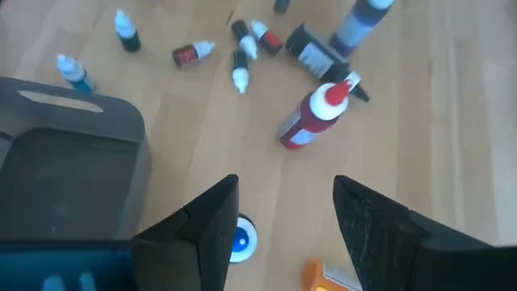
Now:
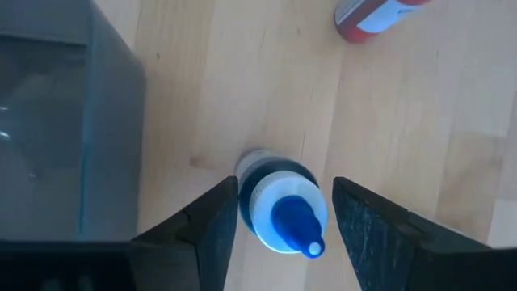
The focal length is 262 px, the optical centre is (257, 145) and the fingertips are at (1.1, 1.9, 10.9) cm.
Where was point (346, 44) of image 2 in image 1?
[286, 150]
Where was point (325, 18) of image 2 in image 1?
[272, 135]
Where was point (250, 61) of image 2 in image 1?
[222, 156]
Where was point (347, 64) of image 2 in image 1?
[287, 162]
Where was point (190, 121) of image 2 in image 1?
[179, 194]
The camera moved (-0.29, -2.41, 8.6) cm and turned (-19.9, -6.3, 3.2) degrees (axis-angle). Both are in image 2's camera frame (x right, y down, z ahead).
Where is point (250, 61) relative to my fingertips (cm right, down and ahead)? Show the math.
Match in image 1: (222, 156)
Lens distortion: small
Corrected for the turn = (222, 156) rotated by (19.9, 6.3, -3.2) degrees = (248, 64)
Shift in y = 64 − 61 = 3 px, too small to triangulate
Estimated depth ≈ 17.5 cm
Right of the camera = (x − centre x) × depth / focal length = (250 − 257) × 17.5 / 262 = -0.5 cm
Down from the camera = (y − centre y) × depth / focal length = (61 − 145) × 17.5 / 262 = -5.6 cm
From the fingertips = (right, down, depth) − fingertips = (-0.5, -5.6, 17.5) − (1.1, 1.9, 10.9) = (-1.6, -7.5, 6.6) cm
Between the fingers? no
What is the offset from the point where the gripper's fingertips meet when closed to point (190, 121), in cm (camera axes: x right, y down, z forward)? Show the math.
Match in image 1: (179, 194)
Lens distortion: small
Corrected for the turn = (179, 194) rotated by (19.9, 6.3, -3.2) degrees = (210, 105)
Shift in x = 210 − 190 = 20 px
Pixels from centre = 210 − 257 = -47 px
Depth = (focal length × move right − pixels from centre × move ahead) / shift = (262 × (-0.29) − (-47) × 8.6) / 20 = (-75.98 − (-404.2)) / 20 = 328.22 / 20 = 16.4 cm
Right of the camera = (x − centre x) × depth / focal length = (190 − 257) × 16.4 / 262 = -4.2 cm
Down from the camera = (y − centre y) × depth / focal length = (121 − 145) × 16.4 / 262 = -1.5 cm
From the fingertips = (right, down, depth) − fingertips = (-4.2, -1.5, 16.4) − (1.1, 1.9, 10.9) = (-5.3, -3.4, 5.5) cm
Between the fingers? no
